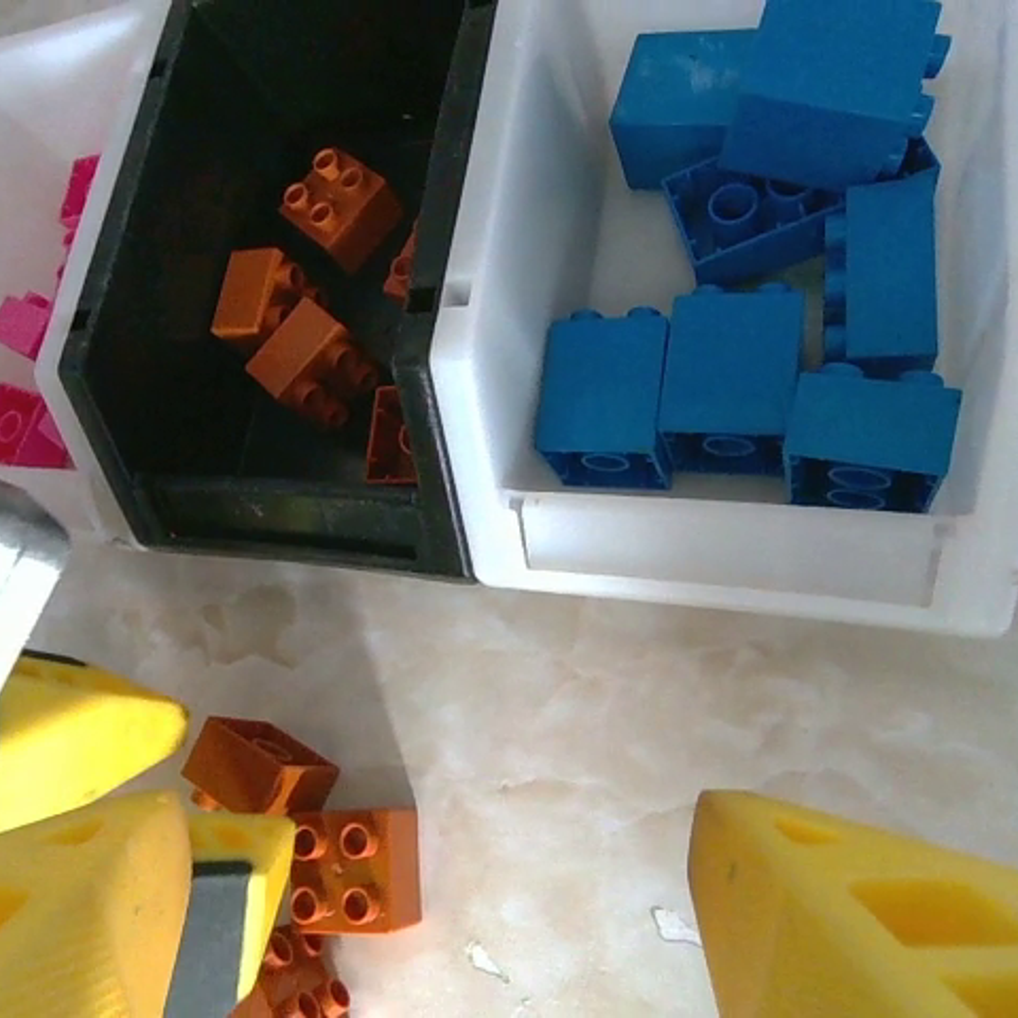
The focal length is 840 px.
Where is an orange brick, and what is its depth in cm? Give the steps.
Pixel: (244, 768)
Edges: (188, 759), (338, 777)
Size in pixels = sqrt((338 - 188)^2 + (777 - 759)^2) = 151 px
True size: about 4.4 cm
Distance from the camera = focal length * true size / size in pixels = 840 * 4.4 / 151 = 24.5 cm
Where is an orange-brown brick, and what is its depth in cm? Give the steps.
Pixel: (357, 859)
Edges: (356, 811), (356, 934)
Size in pixels = 934 - 811 = 123 px
True size: about 3.1 cm
Distance from the camera = focal length * true size / size in pixels = 840 * 3.1 / 123 = 21.2 cm
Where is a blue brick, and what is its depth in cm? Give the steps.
Pixel: (601, 361)
Edges: (541, 400), (657, 398)
Size in pixels = sqrt((657 - 541)^2 + (400 - 398)^2) = 116 px
True size: about 3.0 cm
Distance from the camera = focal length * true size / size in pixels = 840 * 3.0 / 116 = 21.7 cm
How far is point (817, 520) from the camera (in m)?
0.178
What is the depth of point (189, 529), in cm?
26.3
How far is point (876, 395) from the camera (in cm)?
17.6
